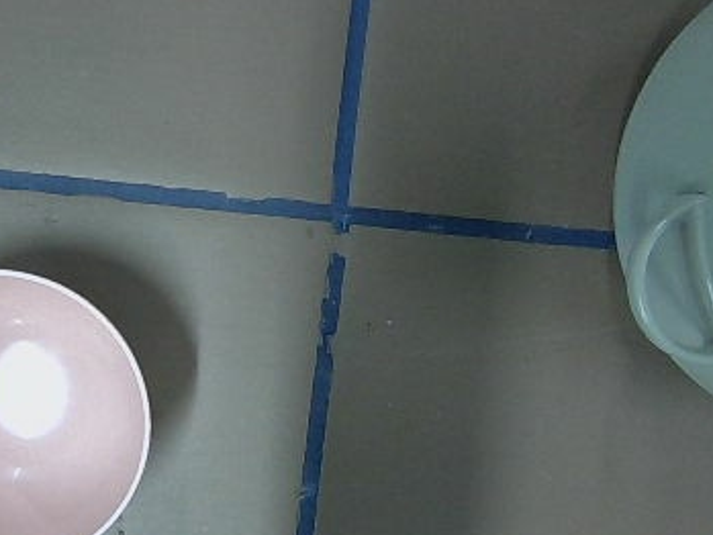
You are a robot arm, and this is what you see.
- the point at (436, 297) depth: 21 inches
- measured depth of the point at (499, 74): 20 inches
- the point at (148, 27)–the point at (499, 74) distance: 7 inches
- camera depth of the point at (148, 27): 20 inches
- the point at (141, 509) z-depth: 20 inches
